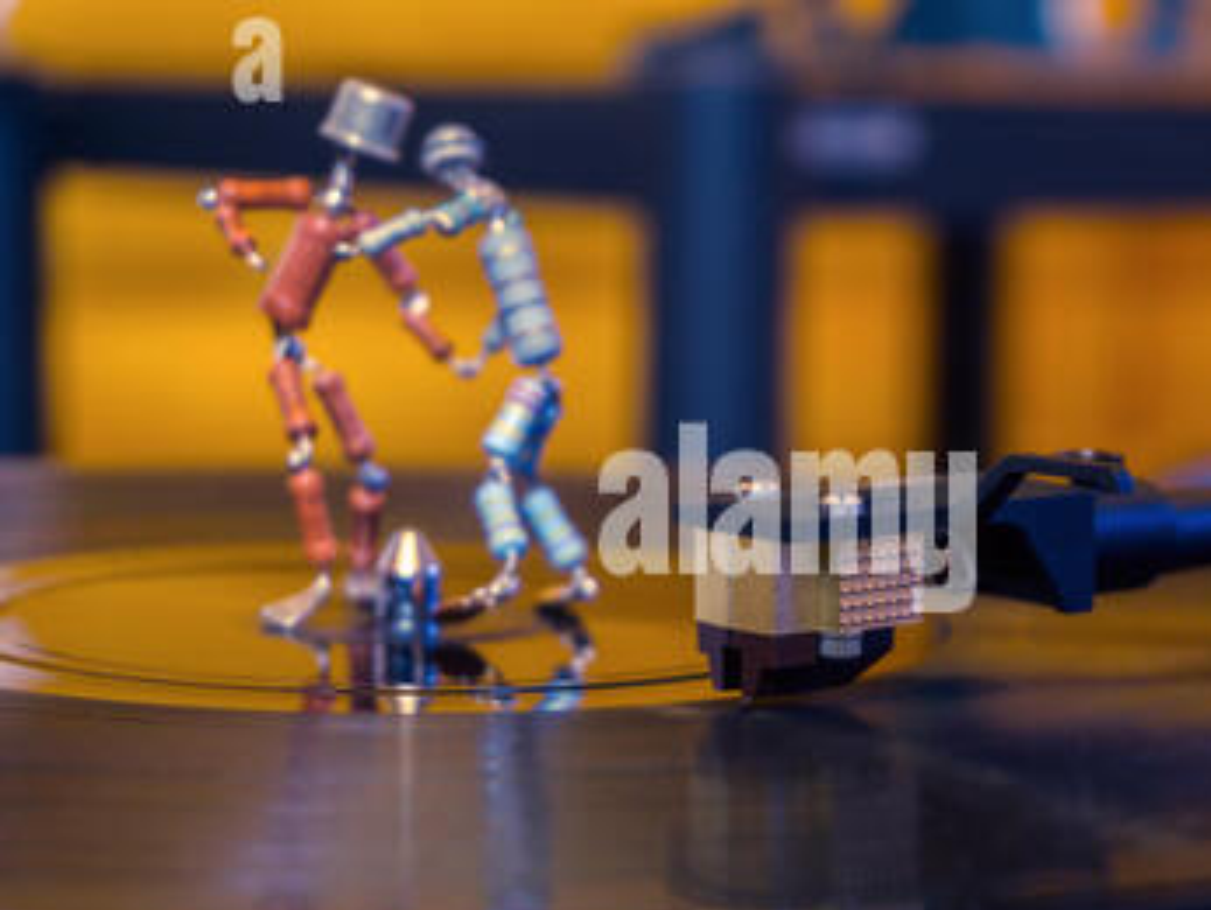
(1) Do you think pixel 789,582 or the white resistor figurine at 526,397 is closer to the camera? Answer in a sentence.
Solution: Between the white resistor figurine at 526,397 and pixel 789,582, the nearer to the camera turns out to be pixel 789,582.
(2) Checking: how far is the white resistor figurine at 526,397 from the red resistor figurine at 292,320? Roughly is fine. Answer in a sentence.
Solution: The straight-line distance between the white resistor figurine at 526,397 and the red resistor figurine at 292,320 is 3 cm.
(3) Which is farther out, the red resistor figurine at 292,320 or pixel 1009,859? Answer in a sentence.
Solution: Given the red resistor figurine at 292,320 and pixel 1009,859, the farther one from the lens is the red resistor figurine at 292,320.
